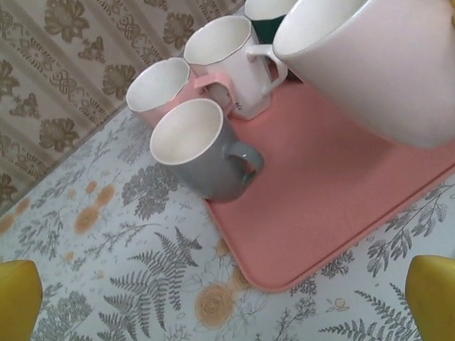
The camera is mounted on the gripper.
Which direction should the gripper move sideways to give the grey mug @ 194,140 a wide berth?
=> right
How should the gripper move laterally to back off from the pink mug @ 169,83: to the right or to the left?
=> right
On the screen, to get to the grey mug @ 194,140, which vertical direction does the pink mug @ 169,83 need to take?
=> down
